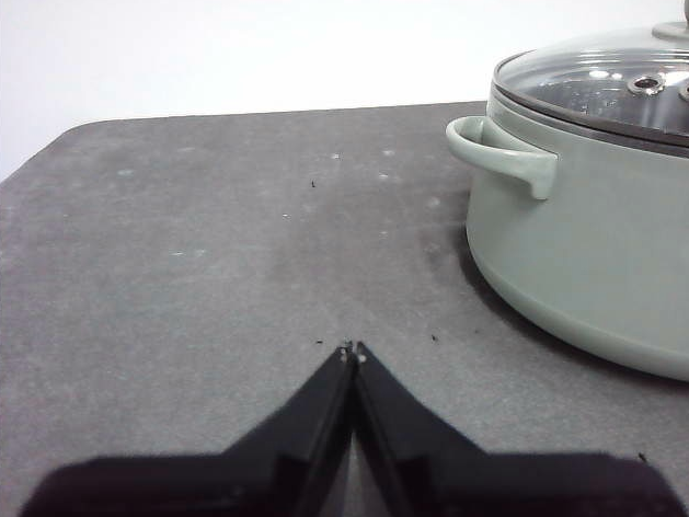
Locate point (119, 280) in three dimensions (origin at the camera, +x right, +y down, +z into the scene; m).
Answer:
(-0.169, 0.017, 0.379)

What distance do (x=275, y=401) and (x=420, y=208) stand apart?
25.4 centimetres

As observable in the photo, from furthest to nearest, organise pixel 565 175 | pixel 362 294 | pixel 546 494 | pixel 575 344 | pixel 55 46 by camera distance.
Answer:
pixel 55 46 → pixel 362 294 → pixel 575 344 → pixel 565 175 → pixel 546 494

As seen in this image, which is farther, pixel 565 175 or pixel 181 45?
pixel 181 45

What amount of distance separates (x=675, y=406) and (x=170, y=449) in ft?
0.85

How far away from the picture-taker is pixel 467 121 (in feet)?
0.96

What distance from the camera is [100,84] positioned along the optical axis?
73.0 centimetres

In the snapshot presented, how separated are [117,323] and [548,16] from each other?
70.5cm

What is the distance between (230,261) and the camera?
39.9 cm

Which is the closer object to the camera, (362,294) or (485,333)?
(485,333)

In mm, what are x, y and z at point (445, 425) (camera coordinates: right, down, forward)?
(18, 29, 88)

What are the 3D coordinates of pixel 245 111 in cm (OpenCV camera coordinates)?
(-15.1, -22.6, 76.6)

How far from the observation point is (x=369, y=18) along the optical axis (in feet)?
2.33

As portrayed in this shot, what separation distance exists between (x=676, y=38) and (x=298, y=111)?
56.7 centimetres

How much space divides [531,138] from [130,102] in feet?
2.19

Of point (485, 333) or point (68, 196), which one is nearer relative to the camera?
point (485, 333)

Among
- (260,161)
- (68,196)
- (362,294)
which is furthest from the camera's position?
(260,161)

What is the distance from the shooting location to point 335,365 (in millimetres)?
114

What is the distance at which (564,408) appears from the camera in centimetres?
26.0

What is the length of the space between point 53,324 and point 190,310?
88 millimetres

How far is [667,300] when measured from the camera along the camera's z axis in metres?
0.23

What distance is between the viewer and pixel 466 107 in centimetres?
73.0

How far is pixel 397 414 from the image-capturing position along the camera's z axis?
9.1cm
